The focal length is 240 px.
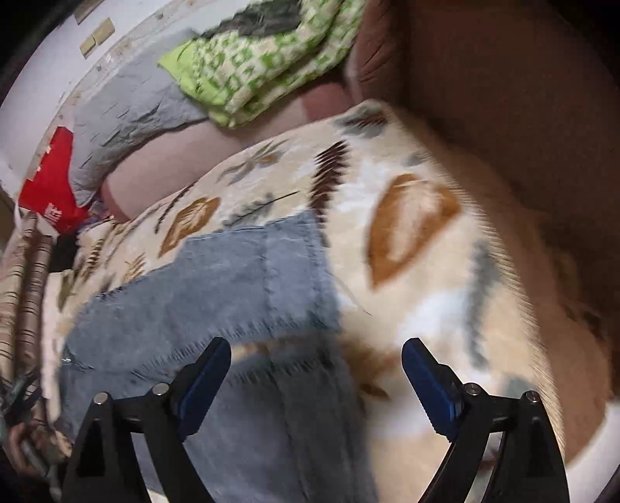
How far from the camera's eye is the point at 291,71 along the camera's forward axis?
1.207ft

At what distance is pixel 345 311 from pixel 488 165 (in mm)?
308

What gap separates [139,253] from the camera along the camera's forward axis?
1.406 feet

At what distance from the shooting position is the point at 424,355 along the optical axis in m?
0.09

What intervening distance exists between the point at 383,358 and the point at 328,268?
11.3cm

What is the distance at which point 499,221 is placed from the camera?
212mm

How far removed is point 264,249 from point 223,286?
6.6cm

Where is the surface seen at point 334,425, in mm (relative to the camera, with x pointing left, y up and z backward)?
(-18, -128, -167)

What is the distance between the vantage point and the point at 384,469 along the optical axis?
141 mm

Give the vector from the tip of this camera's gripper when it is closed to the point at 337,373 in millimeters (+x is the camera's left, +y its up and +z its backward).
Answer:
(-20, -52, -63)

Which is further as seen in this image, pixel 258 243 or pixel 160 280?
pixel 160 280

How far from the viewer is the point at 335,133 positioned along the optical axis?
1.344 ft

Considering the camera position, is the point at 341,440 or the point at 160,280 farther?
the point at 160,280

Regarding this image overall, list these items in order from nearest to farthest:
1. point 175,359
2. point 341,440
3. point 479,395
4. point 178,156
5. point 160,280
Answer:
point 479,395 < point 341,440 < point 175,359 < point 160,280 < point 178,156

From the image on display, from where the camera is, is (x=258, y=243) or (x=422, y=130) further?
(x=422, y=130)

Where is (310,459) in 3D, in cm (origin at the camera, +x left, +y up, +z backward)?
(0.2, -15.9, -15.5)

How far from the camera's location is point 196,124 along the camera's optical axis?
449 mm

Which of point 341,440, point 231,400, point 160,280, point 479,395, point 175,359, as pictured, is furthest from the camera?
point 160,280

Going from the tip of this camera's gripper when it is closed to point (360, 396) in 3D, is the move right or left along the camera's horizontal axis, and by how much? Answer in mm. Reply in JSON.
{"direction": "right", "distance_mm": 40}

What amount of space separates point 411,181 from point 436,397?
27.3 cm

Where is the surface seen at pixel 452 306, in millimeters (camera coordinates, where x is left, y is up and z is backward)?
(-127, -32, -190)

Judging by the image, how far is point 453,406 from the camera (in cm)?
6.0

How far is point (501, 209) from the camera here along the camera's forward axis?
220mm

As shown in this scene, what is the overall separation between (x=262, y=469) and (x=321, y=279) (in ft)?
0.66

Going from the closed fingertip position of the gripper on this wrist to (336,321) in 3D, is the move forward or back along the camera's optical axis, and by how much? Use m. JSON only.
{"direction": "forward", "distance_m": 0.093}

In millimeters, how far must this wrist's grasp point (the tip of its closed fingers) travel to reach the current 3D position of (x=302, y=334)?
93

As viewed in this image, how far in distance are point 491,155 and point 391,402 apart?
357 millimetres
